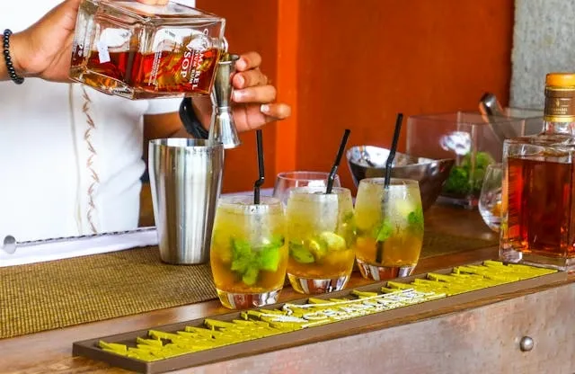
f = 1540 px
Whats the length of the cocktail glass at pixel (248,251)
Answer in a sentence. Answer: In the real world, the longest dimension of the cocktail glass at pixel (248,251) is about 0.4 feet.
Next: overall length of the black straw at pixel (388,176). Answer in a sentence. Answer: Taking its longest dimension, the black straw at pixel (388,176) measures about 0.5 feet.
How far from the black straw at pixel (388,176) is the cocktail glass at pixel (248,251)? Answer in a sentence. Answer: The cocktail glass at pixel (248,251) and the black straw at pixel (388,176) sit about 0.7 feet from each other.
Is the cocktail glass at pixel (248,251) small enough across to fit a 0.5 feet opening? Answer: yes
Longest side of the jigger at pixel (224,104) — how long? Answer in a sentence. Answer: The estimated length of the jigger at pixel (224,104) is 0.4 feet.
